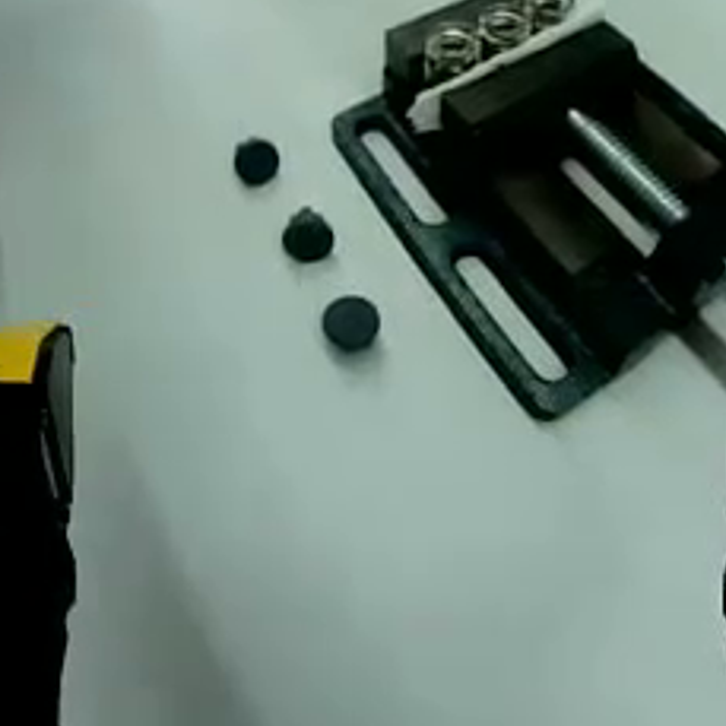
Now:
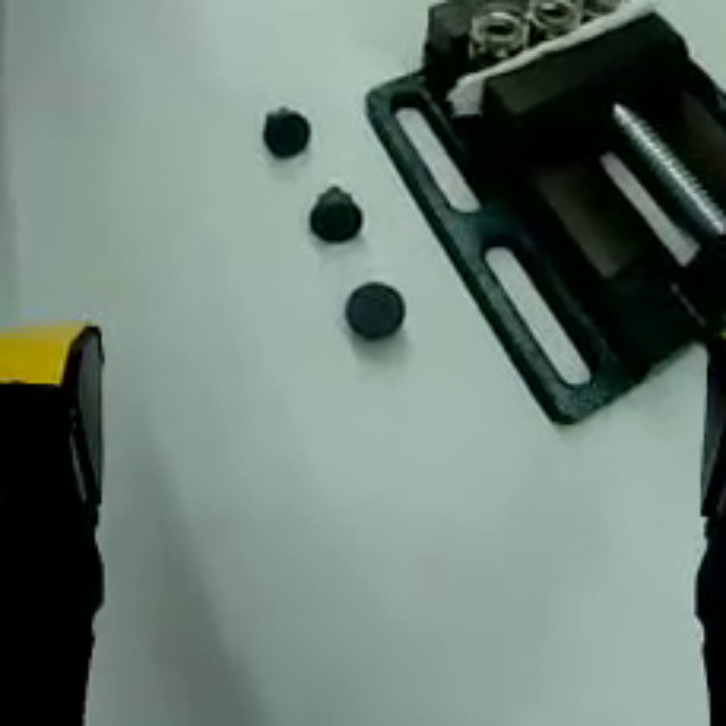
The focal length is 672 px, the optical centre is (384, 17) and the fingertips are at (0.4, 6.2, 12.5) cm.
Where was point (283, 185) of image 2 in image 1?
[256, 210]
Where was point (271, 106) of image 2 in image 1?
[240, 135]
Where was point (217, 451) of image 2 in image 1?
[204, 470]
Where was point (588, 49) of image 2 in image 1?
[540, 58]
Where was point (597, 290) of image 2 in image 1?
[566, 287]
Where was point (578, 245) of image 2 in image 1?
[544, 246]
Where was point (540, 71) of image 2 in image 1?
[495, 82]
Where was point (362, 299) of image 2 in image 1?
[338, 313]
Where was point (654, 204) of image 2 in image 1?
[614, 199]
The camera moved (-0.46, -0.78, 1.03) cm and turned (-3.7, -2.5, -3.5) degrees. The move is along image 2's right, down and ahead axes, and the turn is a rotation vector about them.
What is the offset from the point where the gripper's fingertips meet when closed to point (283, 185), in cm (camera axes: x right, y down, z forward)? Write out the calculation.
Match in image 1: (256, 210)
Lens distortion: too large to triangulate
Estimated depth ≈ 24.4 cm
Right of the camera ≈ -3.8 cm
Down from the camera ≈ 6.3 cm
Offset = (right, down, depth) - fingertips = (-3.8, 6.3, 24.4) - (0.4, 6.2, 12.5) = (-4.2, 0.1, 11.9) cm
Between the fingers? no
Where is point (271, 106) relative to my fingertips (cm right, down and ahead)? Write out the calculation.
Match in image 1: (240, 135)
Lens distortion: too large to triangulate
Estimated depth ≈ 27.3 cm
Right of the camera = (x - centre x) * depth / focal length = (271 - 384) * 27.3 / 672 = -4.6 cm
Down from the camera = (y - centre y) * depth / focal length = (106 - 17) * 27.3 / 672 = 3.6 cm
Offset = (right, down, depth) - fingertips = (-4.6, 3.6, 27.3) - (0.4, 6.2, 12.5) = (-5.0, -2.6, 14.8) cm
Between the fingers? no
